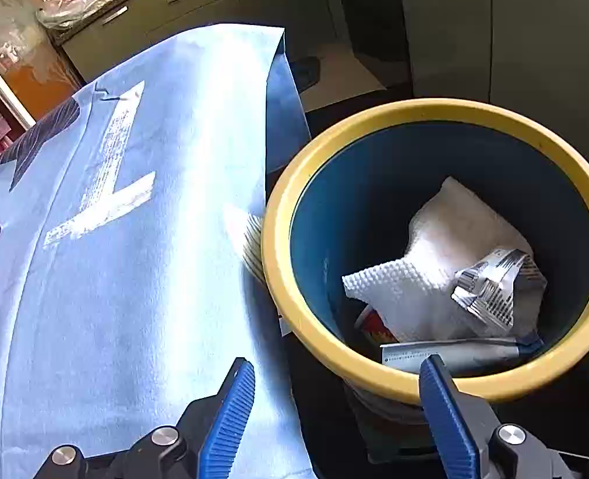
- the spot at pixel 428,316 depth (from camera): 252 mm.
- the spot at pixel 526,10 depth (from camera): 382 mm.
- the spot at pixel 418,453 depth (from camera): 567 mm.
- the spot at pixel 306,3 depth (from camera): 1513 mm.
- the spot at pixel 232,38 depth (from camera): 379 mm.
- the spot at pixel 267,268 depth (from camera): 210 mm.
